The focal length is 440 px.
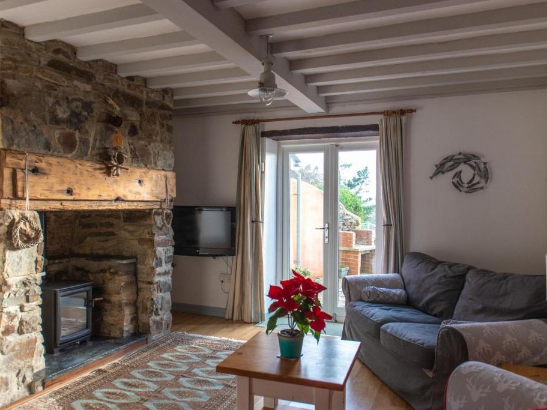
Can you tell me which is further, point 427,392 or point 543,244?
point 543,244

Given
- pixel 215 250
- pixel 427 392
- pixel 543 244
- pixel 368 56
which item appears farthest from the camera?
pixel 215 250

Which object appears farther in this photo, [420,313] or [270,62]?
[420,313]

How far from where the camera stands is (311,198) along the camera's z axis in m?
5.21

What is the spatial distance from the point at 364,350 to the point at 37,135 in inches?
119

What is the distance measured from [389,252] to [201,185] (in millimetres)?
2399

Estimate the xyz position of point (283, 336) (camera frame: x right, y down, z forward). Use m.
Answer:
(0.05, 0.73, 2.44)

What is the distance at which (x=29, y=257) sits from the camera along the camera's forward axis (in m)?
3.05

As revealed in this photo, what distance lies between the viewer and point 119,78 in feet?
12.9

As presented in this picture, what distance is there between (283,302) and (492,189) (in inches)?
112

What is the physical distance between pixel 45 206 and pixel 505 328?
3099 mm

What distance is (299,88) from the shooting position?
12.6ft

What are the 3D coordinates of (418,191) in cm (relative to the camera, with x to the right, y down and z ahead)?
(148, -13, 450)

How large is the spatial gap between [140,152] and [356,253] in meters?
2.56

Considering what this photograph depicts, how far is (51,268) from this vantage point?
4.14 meters

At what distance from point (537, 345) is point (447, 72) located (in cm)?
219

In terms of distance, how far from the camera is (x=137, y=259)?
4.35m

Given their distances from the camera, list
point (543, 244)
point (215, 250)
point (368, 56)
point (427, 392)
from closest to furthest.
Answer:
point (427, 392) → point (368, 56) → point (543, 244) → point (215, 250)

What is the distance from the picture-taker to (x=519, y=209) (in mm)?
4166

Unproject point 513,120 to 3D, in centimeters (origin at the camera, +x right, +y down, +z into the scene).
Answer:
(226, -79, 418)

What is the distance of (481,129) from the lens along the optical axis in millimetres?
4281

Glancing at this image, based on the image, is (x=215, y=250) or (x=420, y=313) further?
(x=215, y=250)

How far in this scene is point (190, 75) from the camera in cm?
402
